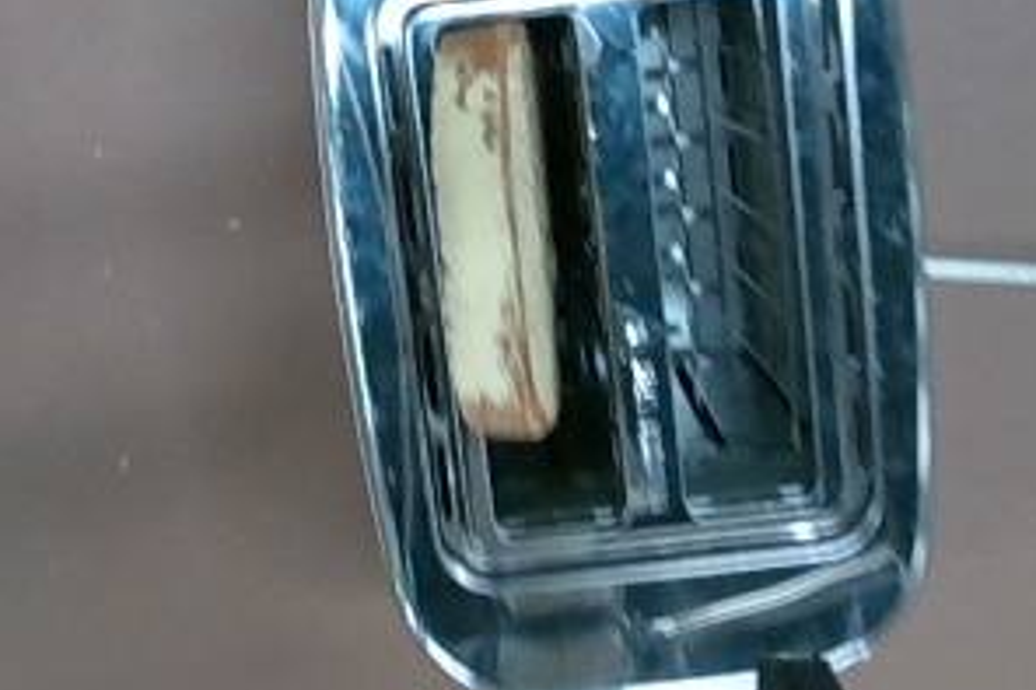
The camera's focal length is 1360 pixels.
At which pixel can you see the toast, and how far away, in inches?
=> (495,271), 13.1 inches
